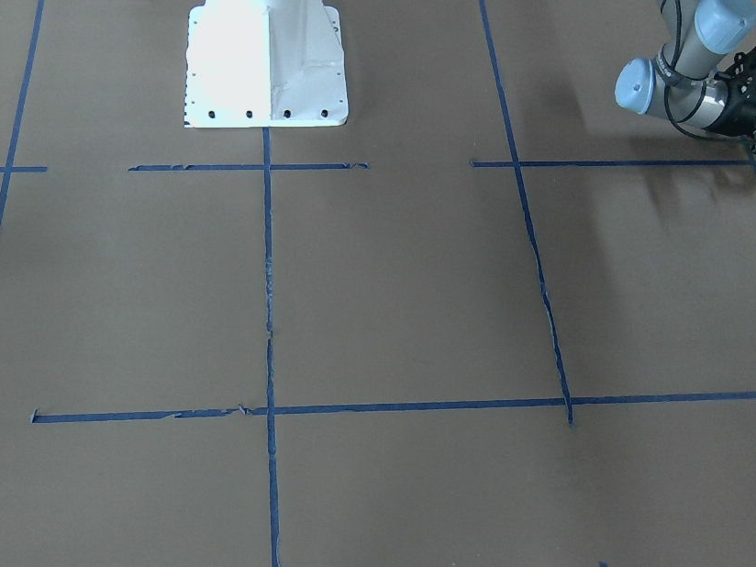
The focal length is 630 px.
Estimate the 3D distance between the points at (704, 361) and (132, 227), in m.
0.845
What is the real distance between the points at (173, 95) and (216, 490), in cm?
65.5
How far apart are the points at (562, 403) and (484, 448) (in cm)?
13.0
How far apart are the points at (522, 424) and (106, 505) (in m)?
0.543
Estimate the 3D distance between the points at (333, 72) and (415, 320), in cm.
46.7
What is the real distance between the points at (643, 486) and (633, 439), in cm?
6.3
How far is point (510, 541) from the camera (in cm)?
77.8
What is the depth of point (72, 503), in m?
0.779
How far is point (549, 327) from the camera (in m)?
0.899
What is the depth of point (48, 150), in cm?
99.0
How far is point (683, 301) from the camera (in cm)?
92.9
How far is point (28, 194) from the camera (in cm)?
95.8
